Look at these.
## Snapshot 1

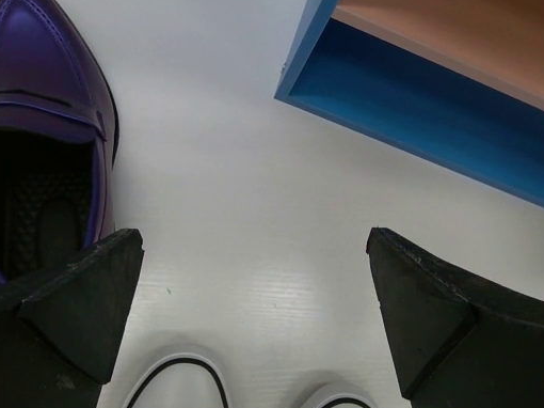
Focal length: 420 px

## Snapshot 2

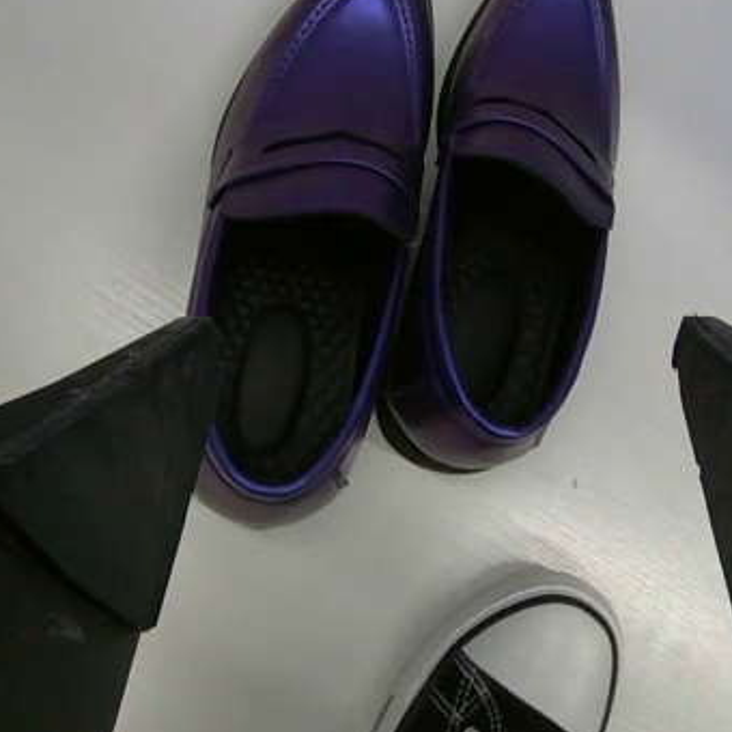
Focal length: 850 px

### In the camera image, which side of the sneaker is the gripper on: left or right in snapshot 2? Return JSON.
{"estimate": "left"}

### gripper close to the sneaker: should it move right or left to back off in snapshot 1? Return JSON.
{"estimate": "right"}

